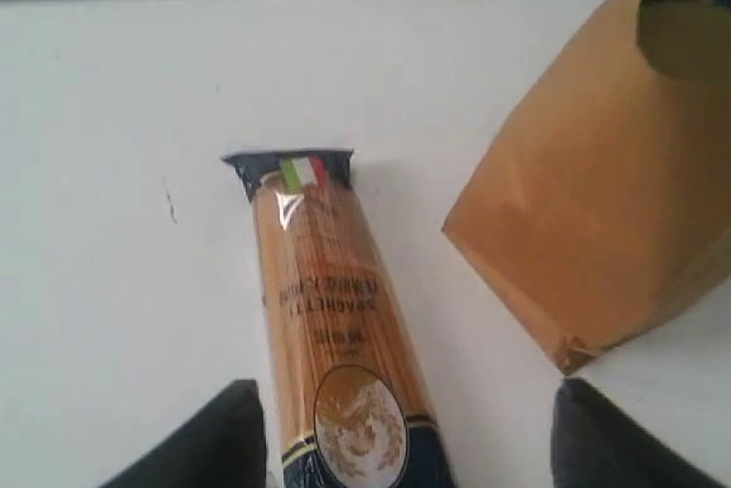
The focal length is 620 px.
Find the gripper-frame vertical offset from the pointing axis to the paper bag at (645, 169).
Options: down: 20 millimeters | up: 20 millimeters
up: 20 millimeters
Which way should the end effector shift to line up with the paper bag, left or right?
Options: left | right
right
